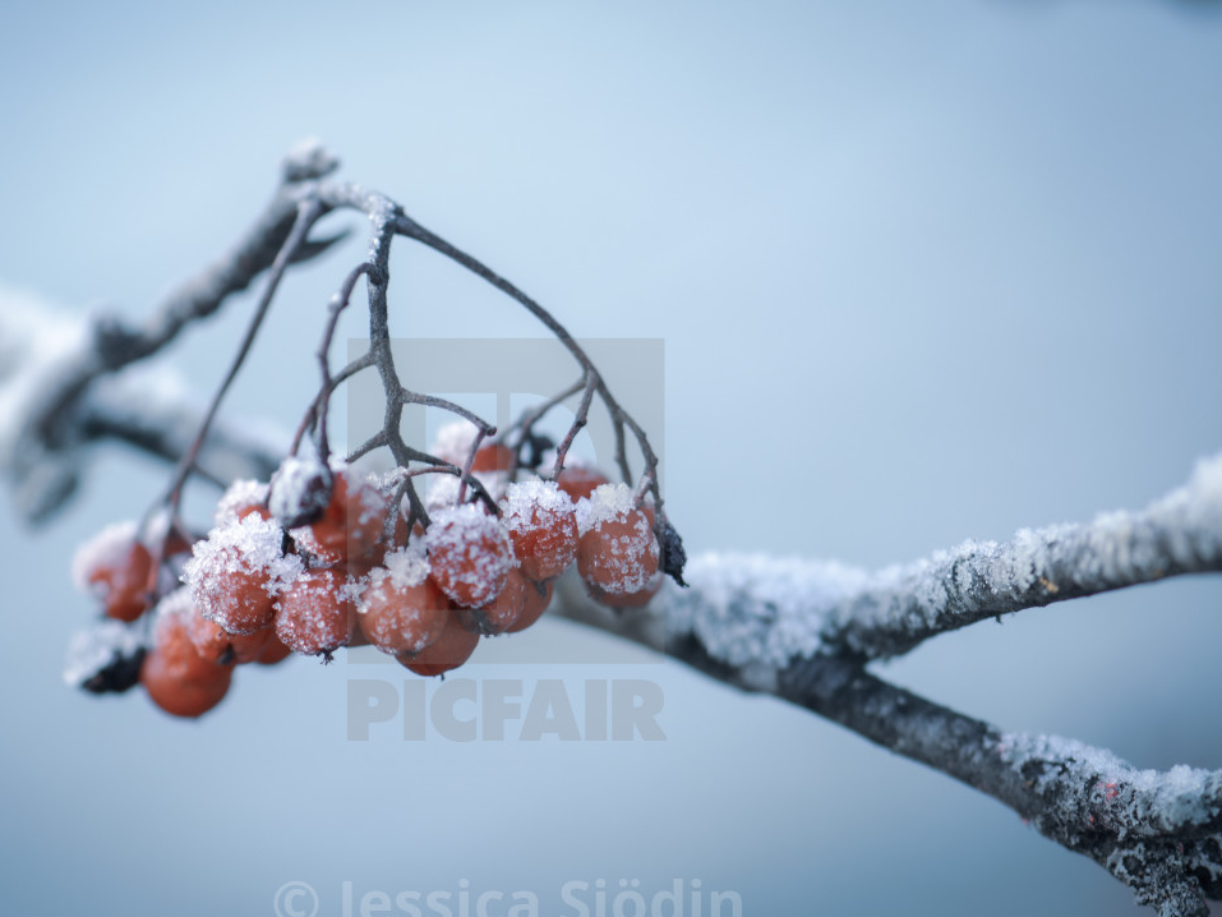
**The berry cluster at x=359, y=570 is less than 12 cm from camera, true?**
yep

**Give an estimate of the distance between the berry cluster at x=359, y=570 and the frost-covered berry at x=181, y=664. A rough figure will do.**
The distance is about 3 cm.

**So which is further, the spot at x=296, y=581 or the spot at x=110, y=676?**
the spot at x=110, y=676

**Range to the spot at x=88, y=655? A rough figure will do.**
That's 11 cm.

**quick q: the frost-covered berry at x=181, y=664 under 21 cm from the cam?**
yep

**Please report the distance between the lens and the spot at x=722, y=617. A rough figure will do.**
I'd estimate 11 cm.

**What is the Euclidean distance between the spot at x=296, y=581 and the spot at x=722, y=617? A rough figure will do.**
Roughly 5 cm.

